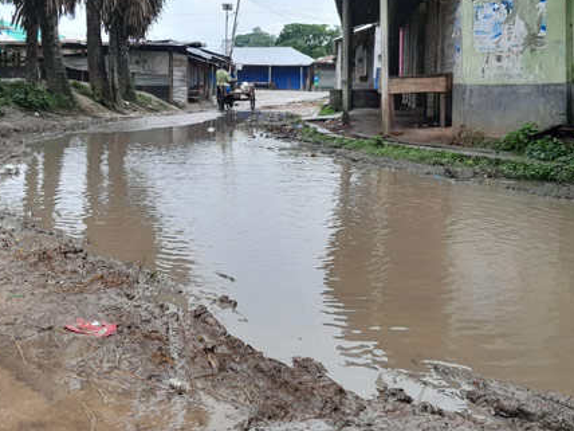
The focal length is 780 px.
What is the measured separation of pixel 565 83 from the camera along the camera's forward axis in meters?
11.1

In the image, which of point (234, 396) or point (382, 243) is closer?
point (234, 396)

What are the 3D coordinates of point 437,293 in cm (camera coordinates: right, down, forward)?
(94, 48, 486)

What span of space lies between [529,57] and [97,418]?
1029cm

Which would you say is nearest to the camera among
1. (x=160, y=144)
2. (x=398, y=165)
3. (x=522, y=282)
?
(x=522, y=282)

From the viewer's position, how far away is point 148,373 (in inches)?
127

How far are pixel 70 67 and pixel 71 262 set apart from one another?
32470 millimetres

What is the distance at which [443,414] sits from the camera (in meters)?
3.04

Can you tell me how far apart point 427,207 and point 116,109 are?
2106cm

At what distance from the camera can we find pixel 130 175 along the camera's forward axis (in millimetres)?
10084

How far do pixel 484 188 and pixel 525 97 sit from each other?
3.25 meters

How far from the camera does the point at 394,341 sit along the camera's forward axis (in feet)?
13.2

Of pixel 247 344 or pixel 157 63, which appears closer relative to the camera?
pixel 247 344

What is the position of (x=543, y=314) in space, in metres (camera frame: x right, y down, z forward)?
(1.46, 0.56, 4.45)

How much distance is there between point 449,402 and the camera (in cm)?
328

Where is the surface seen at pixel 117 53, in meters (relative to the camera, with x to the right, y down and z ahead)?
(-6.34, -6.05, 29.09)

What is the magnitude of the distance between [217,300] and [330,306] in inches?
26.3

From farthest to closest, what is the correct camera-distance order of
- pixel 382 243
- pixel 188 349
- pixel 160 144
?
pixel 160 144, pixel 382 243, pixel 188 349

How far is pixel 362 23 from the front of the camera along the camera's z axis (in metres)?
24.5

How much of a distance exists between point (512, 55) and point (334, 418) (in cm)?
1004

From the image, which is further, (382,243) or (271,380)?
(382,243)

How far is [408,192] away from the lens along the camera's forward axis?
347 inches

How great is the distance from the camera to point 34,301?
4044 mm
